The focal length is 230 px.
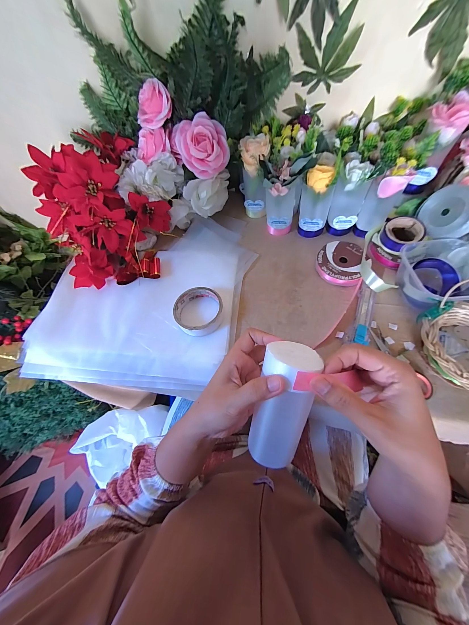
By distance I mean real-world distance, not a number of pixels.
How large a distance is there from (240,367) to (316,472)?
30.0 cm

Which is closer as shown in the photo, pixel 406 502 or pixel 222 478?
pixel 406 502

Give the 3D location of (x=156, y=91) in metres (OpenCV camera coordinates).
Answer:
(-0.137, -0.389, 0.401)

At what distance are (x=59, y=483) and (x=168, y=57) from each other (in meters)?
1.200

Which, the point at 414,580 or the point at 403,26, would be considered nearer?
the point at 414,580

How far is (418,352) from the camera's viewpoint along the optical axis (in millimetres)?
350

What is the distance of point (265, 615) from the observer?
0.620ft

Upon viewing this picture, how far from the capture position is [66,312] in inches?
17.04

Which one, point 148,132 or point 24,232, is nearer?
point 148,132

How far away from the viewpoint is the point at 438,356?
30.2cm

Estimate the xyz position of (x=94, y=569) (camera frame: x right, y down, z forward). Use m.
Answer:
(-0.116, 0.212, 0.188)

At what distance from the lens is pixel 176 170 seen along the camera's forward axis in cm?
47.9

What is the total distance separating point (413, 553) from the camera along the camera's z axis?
0.717 ft

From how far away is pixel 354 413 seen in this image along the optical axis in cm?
17.5

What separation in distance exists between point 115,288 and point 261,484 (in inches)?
16.70

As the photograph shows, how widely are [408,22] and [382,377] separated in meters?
0.522

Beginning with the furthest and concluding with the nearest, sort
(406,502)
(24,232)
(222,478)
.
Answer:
(24,232), (222,478), (406,502)

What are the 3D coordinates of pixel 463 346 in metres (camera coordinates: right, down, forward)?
(0.329, 0.049, 0.328)

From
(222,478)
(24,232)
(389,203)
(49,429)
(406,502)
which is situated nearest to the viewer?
(406,502)

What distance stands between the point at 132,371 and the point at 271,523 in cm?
28.2

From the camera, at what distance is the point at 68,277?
456mm

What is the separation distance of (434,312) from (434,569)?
0.286m

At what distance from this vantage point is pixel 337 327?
1.267ft
